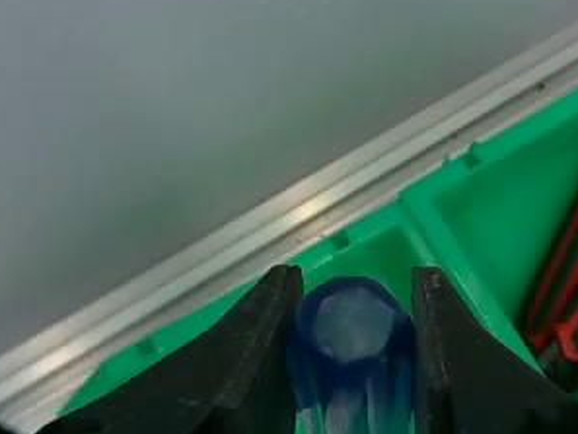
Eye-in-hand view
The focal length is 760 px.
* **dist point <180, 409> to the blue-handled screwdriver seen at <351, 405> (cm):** 4.9
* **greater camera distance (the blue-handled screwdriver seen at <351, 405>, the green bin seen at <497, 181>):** green bin
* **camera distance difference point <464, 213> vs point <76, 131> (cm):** 9.2
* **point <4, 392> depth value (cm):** 40.9
